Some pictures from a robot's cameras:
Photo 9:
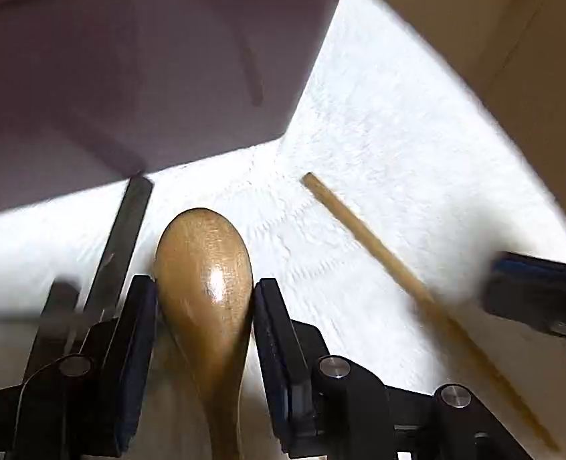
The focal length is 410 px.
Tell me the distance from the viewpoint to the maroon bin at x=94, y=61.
10.9cm
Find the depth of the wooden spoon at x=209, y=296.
11.4cm
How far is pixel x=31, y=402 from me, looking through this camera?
6.2cm
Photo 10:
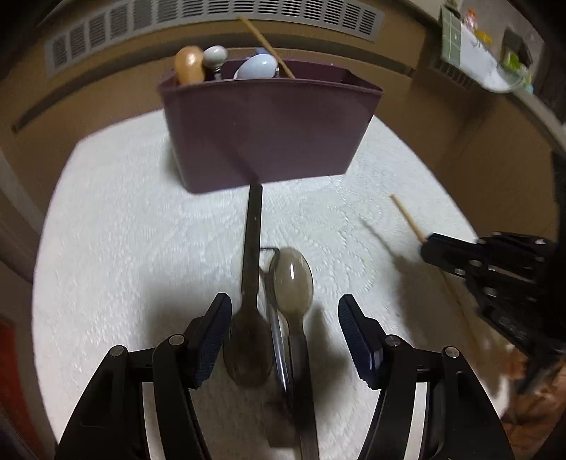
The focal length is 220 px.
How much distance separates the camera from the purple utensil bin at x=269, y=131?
15.3cm
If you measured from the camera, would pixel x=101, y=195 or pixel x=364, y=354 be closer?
pixel x=364, y=354
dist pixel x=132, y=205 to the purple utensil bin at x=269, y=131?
14.3cm
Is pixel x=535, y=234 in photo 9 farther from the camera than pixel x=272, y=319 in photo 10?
yes
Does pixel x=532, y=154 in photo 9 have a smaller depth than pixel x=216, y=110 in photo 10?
no
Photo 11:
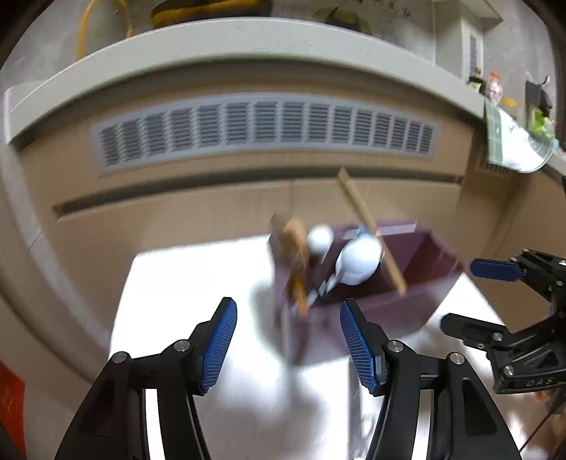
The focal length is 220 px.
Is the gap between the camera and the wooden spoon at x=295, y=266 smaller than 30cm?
yes
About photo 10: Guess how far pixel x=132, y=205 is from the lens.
16.9cm
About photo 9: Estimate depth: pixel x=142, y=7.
10.1cm
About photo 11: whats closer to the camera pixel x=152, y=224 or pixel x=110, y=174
pixel x=110, y=174
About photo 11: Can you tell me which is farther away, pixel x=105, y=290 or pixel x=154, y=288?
pixel x=105, y=290
